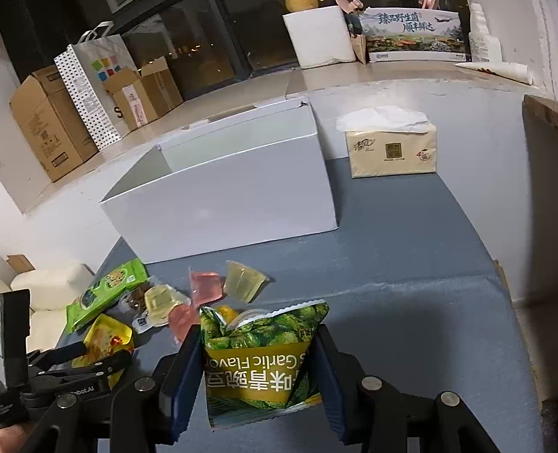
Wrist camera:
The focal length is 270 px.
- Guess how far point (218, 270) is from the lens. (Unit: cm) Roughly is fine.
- approximately 32 cm
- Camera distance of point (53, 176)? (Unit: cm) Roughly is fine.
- approximately 74 cm
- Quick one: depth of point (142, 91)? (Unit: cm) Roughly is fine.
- approximately 69 cm
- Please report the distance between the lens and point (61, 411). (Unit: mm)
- approximately 45 mm
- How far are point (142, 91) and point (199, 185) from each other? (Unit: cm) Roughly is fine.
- approximately 65 cm
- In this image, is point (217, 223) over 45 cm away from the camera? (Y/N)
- N
